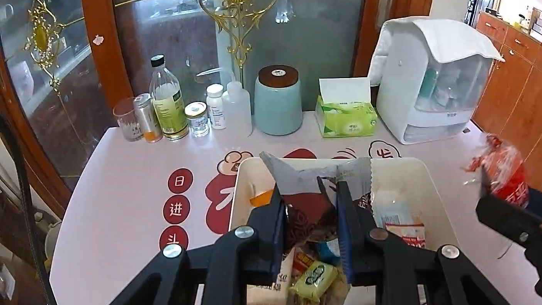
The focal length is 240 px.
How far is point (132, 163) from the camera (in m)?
0.424
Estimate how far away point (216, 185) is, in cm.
41.5
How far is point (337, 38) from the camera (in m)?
0.557
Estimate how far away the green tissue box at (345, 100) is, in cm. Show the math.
Physical span ≈ 13.6 cm
Edges: (345, 78), (346, 136)
Apparent span = √((346 - 345)² + (136 - 78)²) = 58 px
Distance from the camera = focal length × physical span / apparent span = 240 × 13.6 / 58 = 56.3 cm
